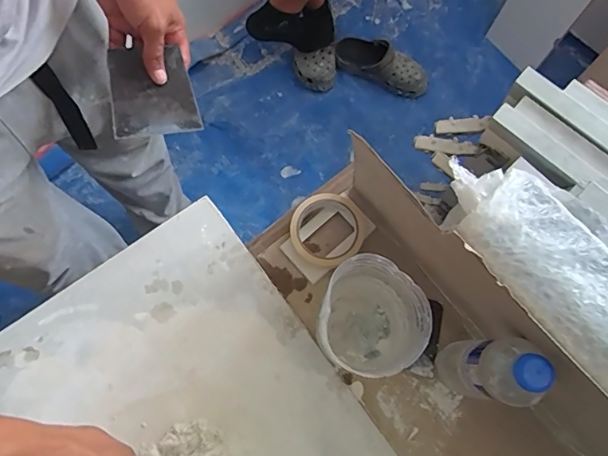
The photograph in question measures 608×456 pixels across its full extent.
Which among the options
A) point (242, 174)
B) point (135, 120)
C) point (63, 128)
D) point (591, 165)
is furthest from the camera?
point (242, 174)

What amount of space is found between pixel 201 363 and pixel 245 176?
706mm

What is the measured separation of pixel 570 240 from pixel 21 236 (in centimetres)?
63.0

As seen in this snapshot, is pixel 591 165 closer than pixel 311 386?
Yes

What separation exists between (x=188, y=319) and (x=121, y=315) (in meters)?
0.087

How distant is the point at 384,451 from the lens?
21.79 inches

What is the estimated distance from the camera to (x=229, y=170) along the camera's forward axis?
4.056 feet

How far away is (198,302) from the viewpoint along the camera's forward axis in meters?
0.612

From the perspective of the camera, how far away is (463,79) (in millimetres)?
1333

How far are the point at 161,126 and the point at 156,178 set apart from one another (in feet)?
1.319

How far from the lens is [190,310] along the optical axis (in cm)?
60.9

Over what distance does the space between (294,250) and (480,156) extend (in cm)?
27.4

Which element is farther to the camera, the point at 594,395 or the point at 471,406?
the point at 471,406

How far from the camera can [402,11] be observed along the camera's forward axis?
137.8 centimetres

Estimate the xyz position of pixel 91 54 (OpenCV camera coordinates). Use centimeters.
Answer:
(-26.2, -21.4, 57.8)

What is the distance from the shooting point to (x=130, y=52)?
1.811 ft

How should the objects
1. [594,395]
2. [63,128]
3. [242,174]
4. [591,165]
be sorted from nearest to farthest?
[594,395]
[591,165]
[63,128]
[242,174]

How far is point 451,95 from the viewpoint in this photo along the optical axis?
132.1 cm

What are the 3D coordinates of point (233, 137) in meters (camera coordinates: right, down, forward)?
(-0.190, -0.246, 1.255)

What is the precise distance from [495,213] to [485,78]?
1060 millimetres

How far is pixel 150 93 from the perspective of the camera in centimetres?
54.3

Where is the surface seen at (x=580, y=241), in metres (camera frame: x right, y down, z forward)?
(0.236, 0.011, 0.379)

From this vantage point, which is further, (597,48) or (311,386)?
(597,48)
